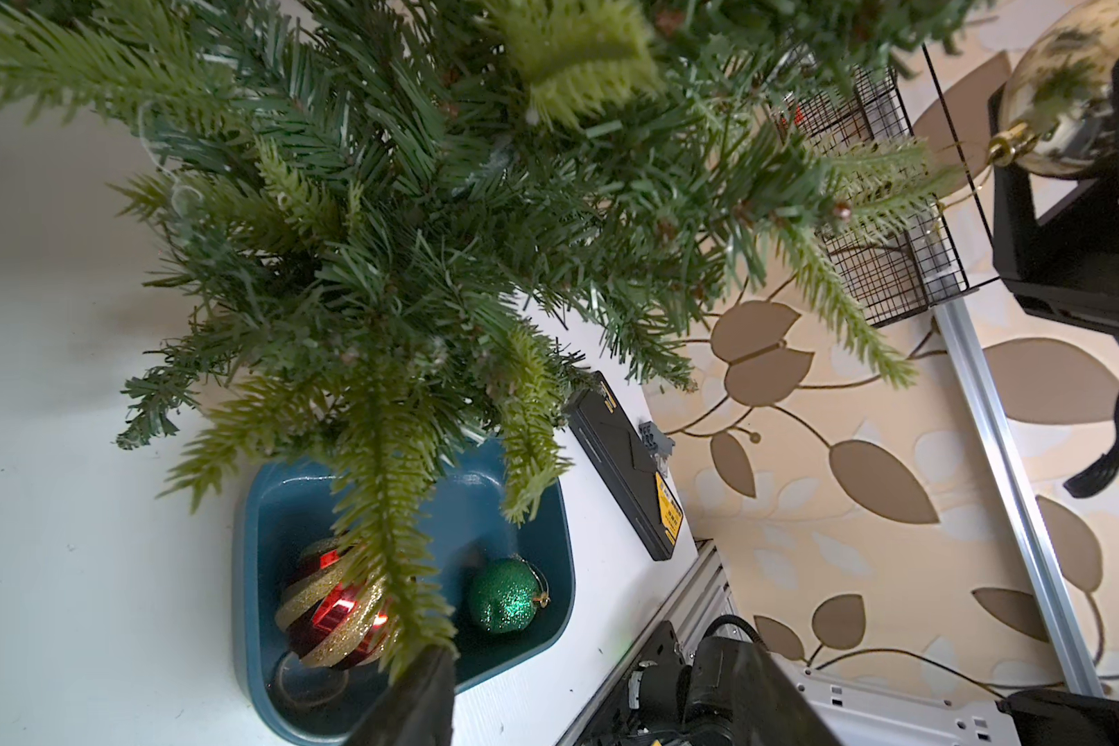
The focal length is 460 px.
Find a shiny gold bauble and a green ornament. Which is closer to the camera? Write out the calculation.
Shiny gold bauble: at (1056, 116), depth ≈ 17.9 cm
Green ornament: at (507, 593), depth ≈ 36.8 cm
Depths: 17.9 < 36.8
Closer: shiny gold bauble
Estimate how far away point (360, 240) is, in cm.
14.9
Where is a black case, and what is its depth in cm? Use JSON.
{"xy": [608, 437], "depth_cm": 58.9}
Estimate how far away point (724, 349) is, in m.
0.73
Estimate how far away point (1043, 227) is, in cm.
21.8
